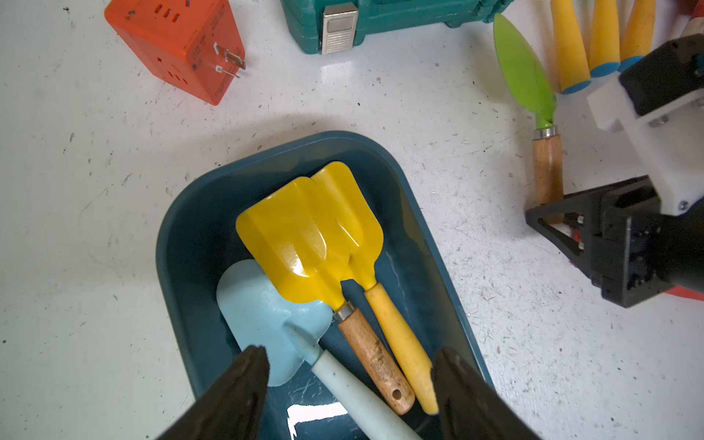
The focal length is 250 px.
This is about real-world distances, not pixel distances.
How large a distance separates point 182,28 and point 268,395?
0.867 feet

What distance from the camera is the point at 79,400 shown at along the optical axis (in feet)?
0.589

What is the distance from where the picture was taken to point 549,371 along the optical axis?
0.237 meters

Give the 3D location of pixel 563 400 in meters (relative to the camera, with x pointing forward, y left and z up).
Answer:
(0.235, -0.204, -0.163)

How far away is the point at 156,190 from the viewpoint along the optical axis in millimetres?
209

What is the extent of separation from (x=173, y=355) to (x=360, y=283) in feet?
0.515

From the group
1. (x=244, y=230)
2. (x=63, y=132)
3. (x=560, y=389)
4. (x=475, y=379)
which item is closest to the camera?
(x=475, y=379)

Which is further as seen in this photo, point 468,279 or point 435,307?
point 468,279

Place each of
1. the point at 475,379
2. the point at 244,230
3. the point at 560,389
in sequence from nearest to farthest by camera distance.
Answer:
the point at 475,379, the point at 244,230, the point at 560,389

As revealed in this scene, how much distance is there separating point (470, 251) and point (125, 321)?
0.303 metres

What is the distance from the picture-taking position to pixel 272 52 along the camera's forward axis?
24.3cm

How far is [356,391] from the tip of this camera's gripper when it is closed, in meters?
0.118

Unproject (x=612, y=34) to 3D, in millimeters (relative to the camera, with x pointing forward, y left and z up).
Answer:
(286, -306, 202)

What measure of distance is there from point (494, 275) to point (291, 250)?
199mm

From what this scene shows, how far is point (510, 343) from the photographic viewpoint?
236mm

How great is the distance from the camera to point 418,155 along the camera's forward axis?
0.250 metres

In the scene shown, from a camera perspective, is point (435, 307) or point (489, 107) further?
point (489, 107)

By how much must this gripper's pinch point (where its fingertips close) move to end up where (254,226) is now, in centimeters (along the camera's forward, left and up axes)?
(8.6, 7.2, 4.5)

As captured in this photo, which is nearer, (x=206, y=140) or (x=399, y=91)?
(x=206, y=140)

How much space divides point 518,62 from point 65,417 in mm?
459

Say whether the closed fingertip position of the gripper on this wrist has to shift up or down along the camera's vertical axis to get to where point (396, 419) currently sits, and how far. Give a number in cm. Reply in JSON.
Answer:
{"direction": "down", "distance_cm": 9.2}

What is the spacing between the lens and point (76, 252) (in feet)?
0.634

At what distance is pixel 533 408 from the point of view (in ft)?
0.754

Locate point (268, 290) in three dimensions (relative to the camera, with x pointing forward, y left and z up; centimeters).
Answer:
(19.4, 6.5, -5.3)

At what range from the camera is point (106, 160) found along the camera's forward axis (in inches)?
8.12

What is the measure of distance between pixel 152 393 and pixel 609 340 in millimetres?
423

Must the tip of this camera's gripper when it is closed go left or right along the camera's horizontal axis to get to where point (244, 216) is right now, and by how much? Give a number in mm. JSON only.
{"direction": "left", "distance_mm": 78}
